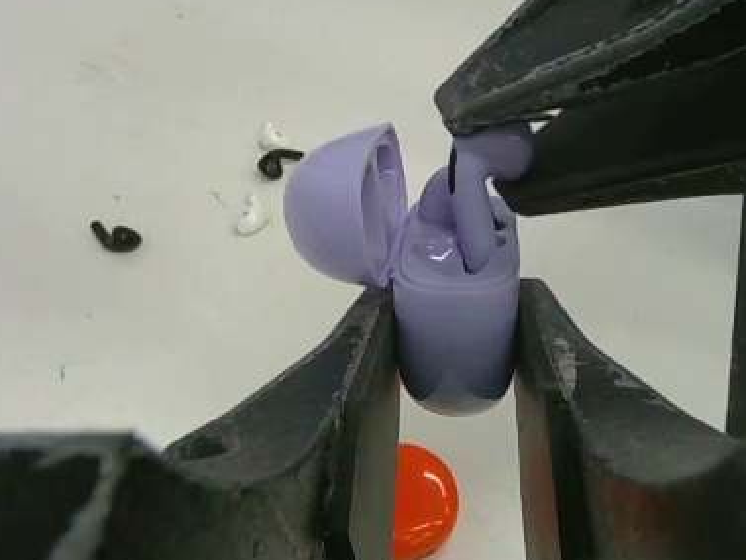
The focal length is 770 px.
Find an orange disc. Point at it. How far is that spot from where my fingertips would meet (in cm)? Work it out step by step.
Where the fingertips would meet: pixel (457, 294), depth ≈ 14.9 cm
Orange disc: pixel (419, 496), depth ≈ 31.0 cm
Forward = object depth - fingertip depth = 31.0 - 14.9 = 16.1 cm
Right of the fingertips ≈ -1.8 cm
Down from the fingertips ≈ 10.3 cm
Distance = √(forward² + right² + down²) = √(16.1² + (-1.8)² + 10.3²) = 19.2 cm
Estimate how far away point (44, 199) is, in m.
0.445
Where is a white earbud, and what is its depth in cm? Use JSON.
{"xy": [250, 219], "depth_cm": 43.9}
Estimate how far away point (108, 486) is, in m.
0.033
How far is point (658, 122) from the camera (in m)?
0.116
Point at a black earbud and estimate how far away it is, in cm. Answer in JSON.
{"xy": [116, 238], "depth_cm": 41.9}
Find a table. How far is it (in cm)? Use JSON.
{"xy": [26, 40], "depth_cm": 57.2}
